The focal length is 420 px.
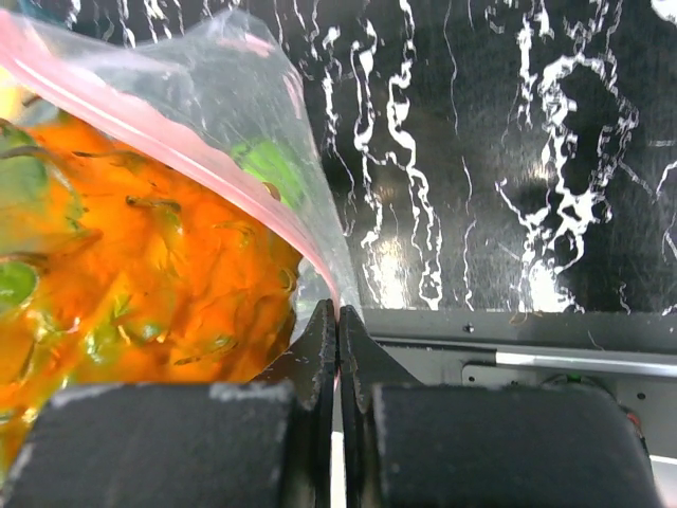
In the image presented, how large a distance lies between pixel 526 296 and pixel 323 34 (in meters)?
0.33

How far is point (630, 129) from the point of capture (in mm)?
324

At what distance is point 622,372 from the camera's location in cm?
36.3

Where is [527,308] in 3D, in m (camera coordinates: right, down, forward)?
(0.173, 0.047, 0.387)

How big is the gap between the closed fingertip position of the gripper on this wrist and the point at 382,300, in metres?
0.31

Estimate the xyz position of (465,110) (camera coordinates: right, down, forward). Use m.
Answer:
(0.113, -0.135, 0.376)

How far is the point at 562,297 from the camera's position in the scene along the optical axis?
0.37 meters

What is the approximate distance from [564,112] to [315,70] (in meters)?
0.24

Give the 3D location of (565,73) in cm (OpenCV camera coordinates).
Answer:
(18.3, -15.2, 33.6)

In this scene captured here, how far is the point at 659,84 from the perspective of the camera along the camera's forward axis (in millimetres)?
311

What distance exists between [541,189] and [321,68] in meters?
0.25

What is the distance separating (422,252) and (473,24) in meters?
0.21

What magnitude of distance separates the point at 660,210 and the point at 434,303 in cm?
20.7

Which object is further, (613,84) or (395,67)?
(395,67)

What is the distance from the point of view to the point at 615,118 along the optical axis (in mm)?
327

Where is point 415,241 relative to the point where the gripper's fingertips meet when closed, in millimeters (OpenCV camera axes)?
(76, -36, 274)

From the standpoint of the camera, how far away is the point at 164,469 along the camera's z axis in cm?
3.0

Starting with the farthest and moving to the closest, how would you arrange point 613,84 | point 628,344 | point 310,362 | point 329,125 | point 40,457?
point 329,125, point 628,344, point 613,84, point 310,362, point 40,457

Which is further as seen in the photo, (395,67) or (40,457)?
(395,67)

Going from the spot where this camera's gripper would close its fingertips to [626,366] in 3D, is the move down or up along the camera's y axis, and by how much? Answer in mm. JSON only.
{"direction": "down", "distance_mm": 76}

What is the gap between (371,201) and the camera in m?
0.44

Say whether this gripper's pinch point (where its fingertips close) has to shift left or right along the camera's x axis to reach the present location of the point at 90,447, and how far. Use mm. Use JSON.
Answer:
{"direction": "left", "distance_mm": 17}

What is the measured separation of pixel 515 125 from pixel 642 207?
0.400 ft

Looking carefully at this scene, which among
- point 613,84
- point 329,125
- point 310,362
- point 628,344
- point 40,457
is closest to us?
point 40,457

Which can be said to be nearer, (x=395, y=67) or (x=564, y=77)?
(x=564, y=77)

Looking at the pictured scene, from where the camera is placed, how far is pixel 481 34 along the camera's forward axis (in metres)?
0.36

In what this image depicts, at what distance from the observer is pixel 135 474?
0.098 feet
